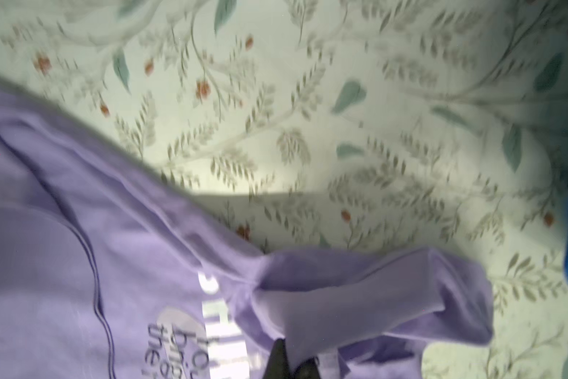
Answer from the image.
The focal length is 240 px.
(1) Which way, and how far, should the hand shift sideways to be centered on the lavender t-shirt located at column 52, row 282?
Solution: Around 8.2 inches left.
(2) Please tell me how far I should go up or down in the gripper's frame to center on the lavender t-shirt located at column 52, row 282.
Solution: You'd move 2.3 inches down.
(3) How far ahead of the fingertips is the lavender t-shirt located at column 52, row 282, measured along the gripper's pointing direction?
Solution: That'd be 4.1 inches.
